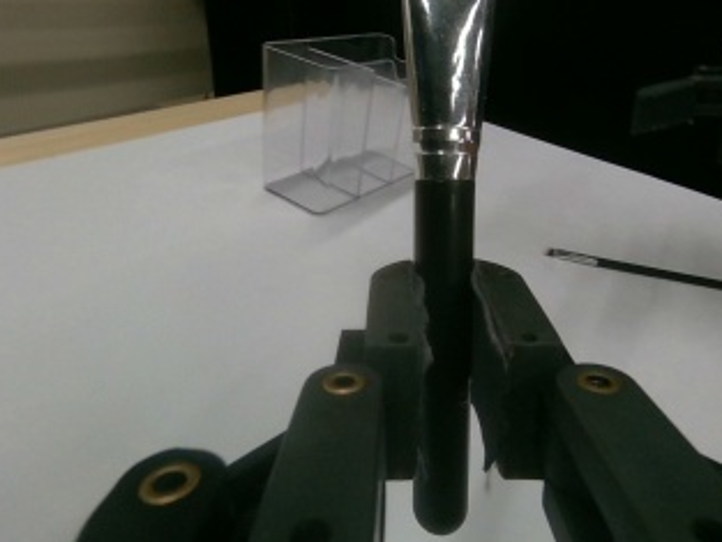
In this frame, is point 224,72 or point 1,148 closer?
point 1,148

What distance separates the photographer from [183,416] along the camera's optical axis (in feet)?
0.66

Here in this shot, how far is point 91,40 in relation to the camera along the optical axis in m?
1.44

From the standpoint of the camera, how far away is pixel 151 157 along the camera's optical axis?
383mm

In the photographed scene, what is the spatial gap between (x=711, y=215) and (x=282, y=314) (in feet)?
1.34

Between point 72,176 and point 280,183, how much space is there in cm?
13.7

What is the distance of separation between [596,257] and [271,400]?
25.0 centimetres

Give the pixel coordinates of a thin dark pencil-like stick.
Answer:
(653, 271)

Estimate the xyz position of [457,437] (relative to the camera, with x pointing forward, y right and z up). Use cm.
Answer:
(8.7, 1.7, -2.9)

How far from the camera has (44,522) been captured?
16.2 cm

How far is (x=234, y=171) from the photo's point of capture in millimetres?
381

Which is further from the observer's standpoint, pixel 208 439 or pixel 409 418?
pixel 208 439

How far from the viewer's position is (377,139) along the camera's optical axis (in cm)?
35.0

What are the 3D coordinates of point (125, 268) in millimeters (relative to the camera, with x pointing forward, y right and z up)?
(271, -124, 1)

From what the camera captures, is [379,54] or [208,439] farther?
[379,54]

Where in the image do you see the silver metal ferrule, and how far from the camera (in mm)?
(446,169), 76 mm

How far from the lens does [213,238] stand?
30.4cm

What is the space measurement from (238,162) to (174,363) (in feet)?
0.71

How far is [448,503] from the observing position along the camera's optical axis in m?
0.09
